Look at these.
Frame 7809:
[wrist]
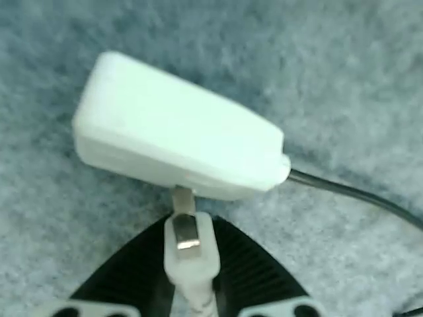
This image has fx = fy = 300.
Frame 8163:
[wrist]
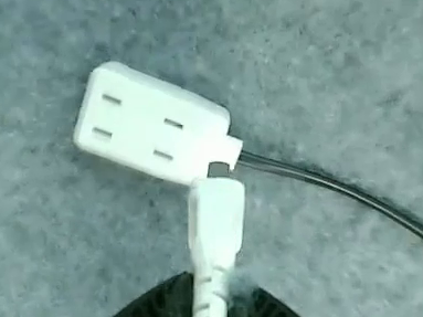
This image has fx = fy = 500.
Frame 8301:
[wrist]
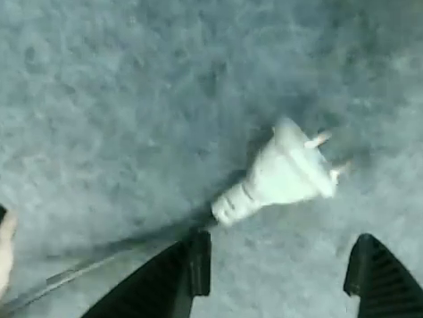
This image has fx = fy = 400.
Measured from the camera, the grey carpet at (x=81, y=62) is 4.5 in away.
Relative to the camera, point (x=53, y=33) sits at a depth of 4.4 in.
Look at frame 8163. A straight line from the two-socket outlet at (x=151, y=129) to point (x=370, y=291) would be 4.3 in long.
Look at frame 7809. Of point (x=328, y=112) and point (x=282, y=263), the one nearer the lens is point (x=328, y=112).
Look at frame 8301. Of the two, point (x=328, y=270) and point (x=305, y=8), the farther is point (x=328, y=270).
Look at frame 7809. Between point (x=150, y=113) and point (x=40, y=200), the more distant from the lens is point (x=40, y=200).
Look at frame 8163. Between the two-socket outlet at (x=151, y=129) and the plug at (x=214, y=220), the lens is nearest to the plug.
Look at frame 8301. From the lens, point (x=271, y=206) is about 5.3 in away.
